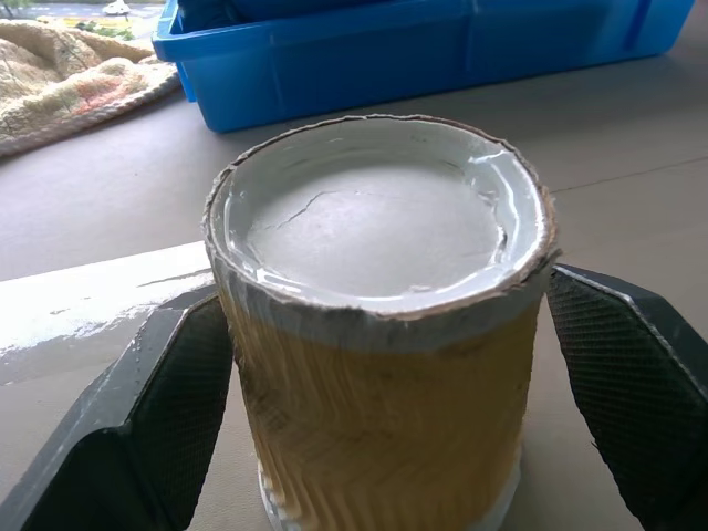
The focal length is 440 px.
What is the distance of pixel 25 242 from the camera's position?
0.233 metres

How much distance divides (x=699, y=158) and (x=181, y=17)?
31.0 cm

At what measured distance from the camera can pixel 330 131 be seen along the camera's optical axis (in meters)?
0.086

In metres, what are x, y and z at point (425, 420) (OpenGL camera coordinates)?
(0.011, -0.023, -0.066)

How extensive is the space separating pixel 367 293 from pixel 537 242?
0.025m

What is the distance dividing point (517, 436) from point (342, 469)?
0.040 m

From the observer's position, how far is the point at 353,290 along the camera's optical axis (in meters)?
0.062

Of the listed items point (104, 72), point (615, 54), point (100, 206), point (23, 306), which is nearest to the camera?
point (23, 306)

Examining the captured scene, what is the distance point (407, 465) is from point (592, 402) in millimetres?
36

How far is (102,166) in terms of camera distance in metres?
0.298

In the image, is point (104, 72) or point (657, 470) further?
point (104, 72)

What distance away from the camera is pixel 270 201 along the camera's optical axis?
0.077 metres

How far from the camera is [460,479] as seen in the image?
0.249 ft

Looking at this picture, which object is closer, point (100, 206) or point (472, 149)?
point (472, 149)

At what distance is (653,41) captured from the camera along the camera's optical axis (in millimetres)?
313

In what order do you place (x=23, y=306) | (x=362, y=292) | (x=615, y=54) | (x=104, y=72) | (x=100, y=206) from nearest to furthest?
(x=362, y=292), (x=23, y=306), (x=100, y=206), (x=615, y=54), (x=104, y=72)

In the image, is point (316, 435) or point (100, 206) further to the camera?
point (100, 206)

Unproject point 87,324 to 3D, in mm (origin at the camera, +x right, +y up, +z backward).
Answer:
(-109, -23, -178)

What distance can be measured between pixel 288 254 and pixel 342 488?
41 millimetres

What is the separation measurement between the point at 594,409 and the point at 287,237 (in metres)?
0.062

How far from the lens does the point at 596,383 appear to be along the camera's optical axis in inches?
3.03

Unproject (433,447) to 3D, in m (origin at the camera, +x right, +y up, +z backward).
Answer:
(0.013, -0.028, -0.069)

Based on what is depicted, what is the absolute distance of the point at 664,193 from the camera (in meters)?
0.204
